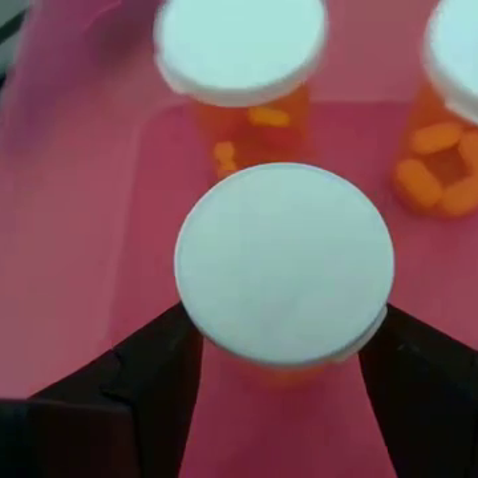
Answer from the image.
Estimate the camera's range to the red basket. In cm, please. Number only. 16.0
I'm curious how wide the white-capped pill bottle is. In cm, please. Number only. 3.9
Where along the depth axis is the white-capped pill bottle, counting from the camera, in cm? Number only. 7.6
